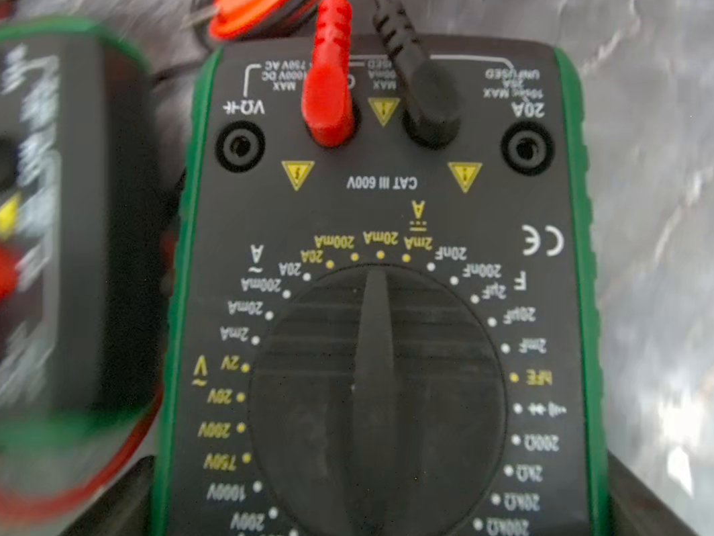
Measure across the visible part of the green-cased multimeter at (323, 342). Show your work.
True size ≈ 8.3 cm
Edges: (170, 342), (597, 342)
Size in the image = 597 - 170 = 427 px
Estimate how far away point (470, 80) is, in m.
0.096
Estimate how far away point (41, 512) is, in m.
0.106
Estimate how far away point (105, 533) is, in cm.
7.6
